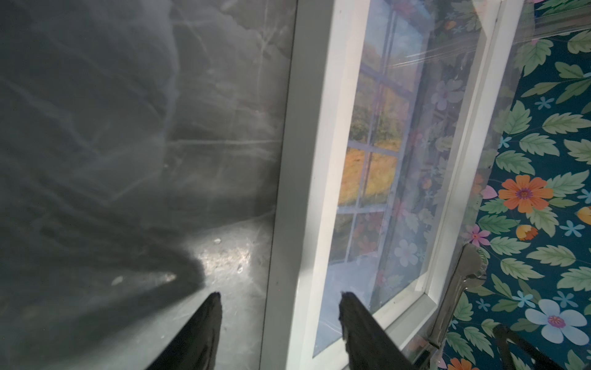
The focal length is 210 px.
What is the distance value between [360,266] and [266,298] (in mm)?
103

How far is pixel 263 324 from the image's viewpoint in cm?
13.2

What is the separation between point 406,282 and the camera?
0.931ft

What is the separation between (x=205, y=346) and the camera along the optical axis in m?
0.07

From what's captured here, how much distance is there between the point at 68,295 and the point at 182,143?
0.207ft

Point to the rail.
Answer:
(307, 160)

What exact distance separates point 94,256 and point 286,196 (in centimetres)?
8.2

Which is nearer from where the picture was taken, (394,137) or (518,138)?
(394,137)

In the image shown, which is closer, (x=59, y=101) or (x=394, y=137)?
(x=59, y=101)

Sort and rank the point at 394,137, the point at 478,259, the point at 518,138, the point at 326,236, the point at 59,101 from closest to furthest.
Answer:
1. the point at 59,101
2. the point at 326,236
3. the point at 394,137
4. the point at 478,259
5. the point at 518,138

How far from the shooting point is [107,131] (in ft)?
0.23

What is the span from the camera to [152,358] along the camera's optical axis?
0.09 m

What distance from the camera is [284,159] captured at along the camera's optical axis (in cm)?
11.2

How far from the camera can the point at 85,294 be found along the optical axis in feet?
0.24

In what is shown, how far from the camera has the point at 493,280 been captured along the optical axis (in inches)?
21.87

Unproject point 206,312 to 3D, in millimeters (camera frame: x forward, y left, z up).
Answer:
(79, 30, -44)

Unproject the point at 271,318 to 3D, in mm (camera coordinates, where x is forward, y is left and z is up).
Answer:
(127, 8, -75)

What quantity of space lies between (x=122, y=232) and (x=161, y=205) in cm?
1.5
